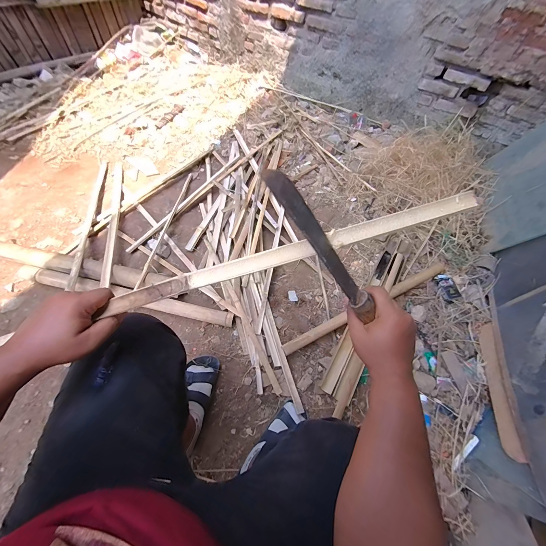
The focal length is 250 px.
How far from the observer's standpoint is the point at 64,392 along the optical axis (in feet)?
1.314

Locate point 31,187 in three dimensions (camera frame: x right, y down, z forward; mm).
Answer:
(-1165, -415, 1223)

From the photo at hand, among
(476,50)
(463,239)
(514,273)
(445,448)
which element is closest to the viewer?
(445,448)

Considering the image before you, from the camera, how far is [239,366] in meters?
0.828

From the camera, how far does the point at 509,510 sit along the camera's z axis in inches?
24.09

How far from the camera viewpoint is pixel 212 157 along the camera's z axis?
137.7cm

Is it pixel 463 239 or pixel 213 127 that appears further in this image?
pixel 213 127

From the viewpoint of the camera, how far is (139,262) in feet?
3.323

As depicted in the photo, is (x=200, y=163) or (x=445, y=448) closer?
(x=445, y=448)

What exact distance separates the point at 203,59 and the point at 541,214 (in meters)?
2.374

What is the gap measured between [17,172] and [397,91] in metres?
2.146

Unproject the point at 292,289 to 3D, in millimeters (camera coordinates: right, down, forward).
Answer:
(80, 66, 1020)

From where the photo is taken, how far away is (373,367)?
0.344 metres

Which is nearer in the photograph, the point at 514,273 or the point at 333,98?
the point at 514,273

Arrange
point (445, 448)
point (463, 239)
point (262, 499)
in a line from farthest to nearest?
point (463, 239) > point (445, 448) > point (262, 499)

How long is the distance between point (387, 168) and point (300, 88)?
99.2cm

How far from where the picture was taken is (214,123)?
150.5cm

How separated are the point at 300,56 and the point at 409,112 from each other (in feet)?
2.662

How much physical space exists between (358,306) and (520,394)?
0.718 meters

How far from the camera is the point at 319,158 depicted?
141.3cm

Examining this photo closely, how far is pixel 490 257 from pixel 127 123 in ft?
6.524

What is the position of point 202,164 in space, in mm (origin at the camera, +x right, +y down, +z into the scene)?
(-380, -585, 1364)

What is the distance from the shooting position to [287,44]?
1693 mm
